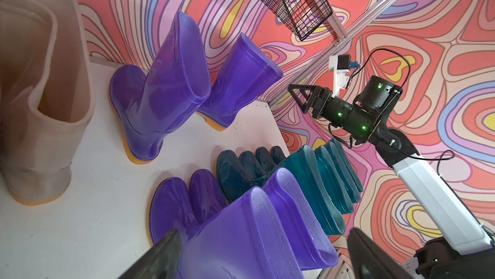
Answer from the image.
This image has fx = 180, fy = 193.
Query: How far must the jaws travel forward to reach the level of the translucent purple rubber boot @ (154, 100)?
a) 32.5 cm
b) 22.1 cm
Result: b
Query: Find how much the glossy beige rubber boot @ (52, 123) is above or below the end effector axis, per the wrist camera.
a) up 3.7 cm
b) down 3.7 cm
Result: a
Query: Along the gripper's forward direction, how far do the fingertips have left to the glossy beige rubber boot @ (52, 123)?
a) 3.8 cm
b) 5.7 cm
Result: b
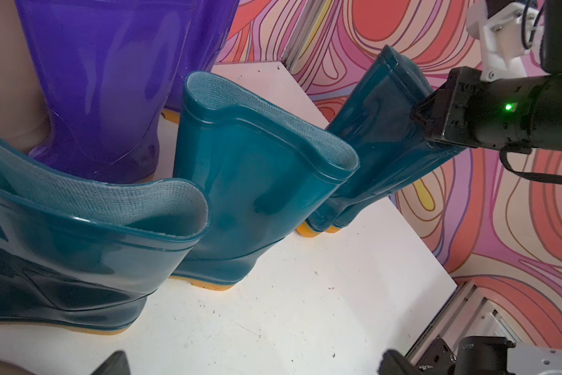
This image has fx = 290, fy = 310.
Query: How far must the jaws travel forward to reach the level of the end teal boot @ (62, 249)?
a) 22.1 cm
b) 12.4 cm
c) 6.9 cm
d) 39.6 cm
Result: c
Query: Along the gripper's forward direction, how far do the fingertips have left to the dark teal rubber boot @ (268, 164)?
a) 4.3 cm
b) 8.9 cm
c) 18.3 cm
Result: c
